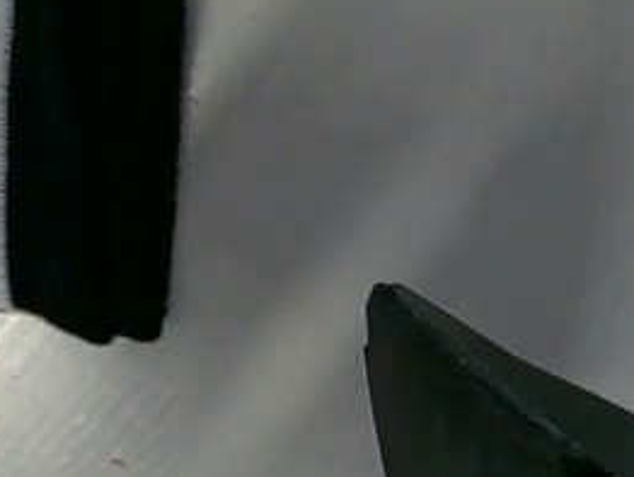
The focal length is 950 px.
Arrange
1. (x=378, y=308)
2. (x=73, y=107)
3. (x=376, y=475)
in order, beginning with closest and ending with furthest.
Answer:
(x=378, y=308), (x=73, y=107), (x=376, y=475)

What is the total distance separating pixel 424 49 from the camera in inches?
7.07

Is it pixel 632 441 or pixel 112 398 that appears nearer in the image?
pixel 632 441

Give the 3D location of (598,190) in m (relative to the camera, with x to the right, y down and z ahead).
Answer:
(0.050, -0.009, 0.182)

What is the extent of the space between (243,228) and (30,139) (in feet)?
0.150

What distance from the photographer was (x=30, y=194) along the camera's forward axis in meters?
0.180

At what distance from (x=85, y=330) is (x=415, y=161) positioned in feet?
0.236

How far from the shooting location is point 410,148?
184 mm

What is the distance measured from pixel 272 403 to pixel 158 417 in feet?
0.080

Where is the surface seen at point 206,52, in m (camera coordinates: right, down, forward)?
(-0.022, -0.036, 0.183)

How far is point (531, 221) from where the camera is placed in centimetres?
18.5

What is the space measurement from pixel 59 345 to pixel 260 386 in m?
0.044

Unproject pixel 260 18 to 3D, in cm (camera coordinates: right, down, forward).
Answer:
(-1.1, -4.2, 18.1)

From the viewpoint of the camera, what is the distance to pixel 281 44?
182 mm

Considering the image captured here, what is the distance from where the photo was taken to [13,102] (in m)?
0.177

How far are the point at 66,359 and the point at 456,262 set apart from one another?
0.083 metres

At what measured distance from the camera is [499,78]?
18.0cm

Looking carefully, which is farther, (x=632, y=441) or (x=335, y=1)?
(x=335, y=1)

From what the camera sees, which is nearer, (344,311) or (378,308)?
(378,308)

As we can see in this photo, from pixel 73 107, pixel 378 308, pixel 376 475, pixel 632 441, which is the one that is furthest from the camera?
pixel 376 475

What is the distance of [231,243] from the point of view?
190 mm

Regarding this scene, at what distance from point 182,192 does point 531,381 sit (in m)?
0.099

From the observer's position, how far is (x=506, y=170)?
183mm
